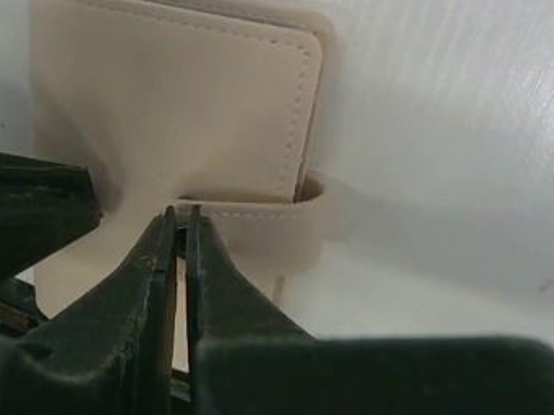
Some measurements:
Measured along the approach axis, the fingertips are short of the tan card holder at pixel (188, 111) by 2.6 cm.
